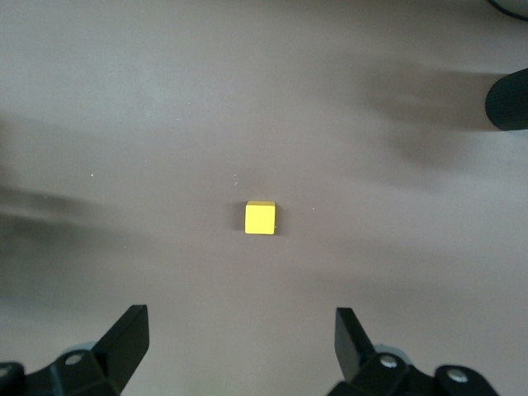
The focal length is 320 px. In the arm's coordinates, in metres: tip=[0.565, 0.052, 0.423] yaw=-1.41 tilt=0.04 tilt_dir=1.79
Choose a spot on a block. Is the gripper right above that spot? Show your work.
Block: at (260, 217)
Where the gripper would land: (265, 208)
Error right in the picture ~ -0.009 m
Error up in the picture ~ -0.015 m
Picture right, in the arm's axes = (cos(yaw), sin(yaw)) = (cos(-1.41), sin(-1.41)) = (0.160, -0.987)
Picture up, in the arm's axes = (-sin(yaw), cos(yaw)) = (0.987, 0.160)
Move = error right * picture right + error up * picture up = -0.009 * (0.160, -0.987) + (-0.015) * (0.987, 0.160) = (-0.016, 0.006) m
Goal = tip + move = (0.565, 0.052) + (-0.016, 0.006) = (0.549, 0.058) m
Distance to move = sqrt((-0.016)**2 + 0.006**2) = 0.017 m
Lined up (within 0.02 m)? 0.017 < 0.02, so yes
